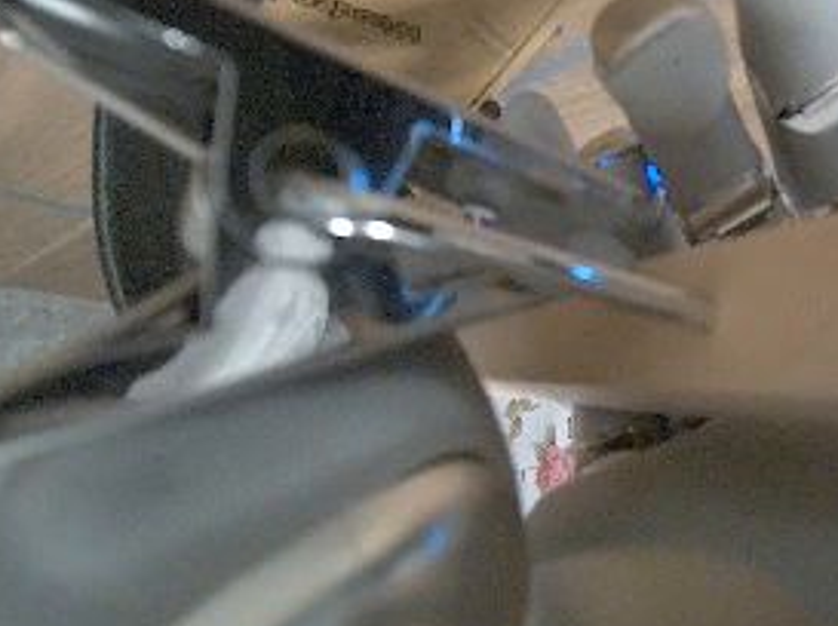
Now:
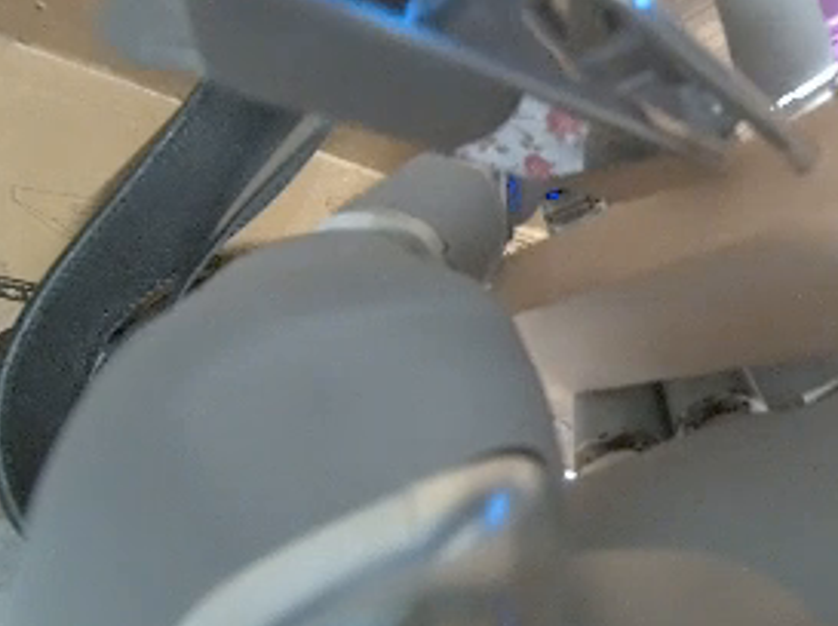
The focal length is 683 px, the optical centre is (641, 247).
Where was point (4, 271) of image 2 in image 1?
out of view
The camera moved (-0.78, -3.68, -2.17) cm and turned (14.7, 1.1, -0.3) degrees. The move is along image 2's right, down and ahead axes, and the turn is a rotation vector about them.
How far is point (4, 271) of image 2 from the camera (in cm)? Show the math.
In image 1: out of view, so can't triangulate
Depth ≈ 24.2 cm
